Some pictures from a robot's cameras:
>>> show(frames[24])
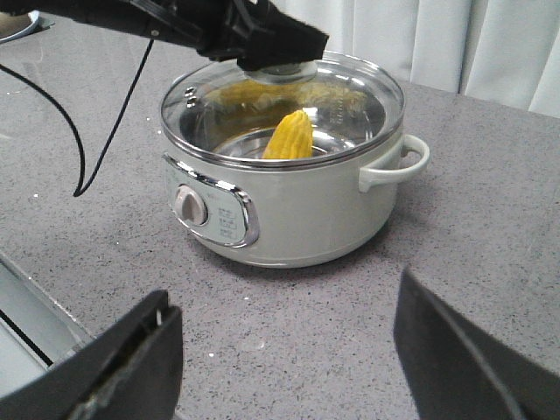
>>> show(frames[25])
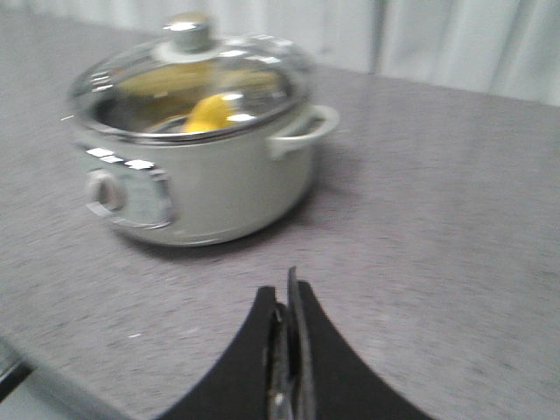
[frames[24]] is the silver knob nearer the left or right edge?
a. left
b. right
a.
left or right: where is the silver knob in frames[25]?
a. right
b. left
b.
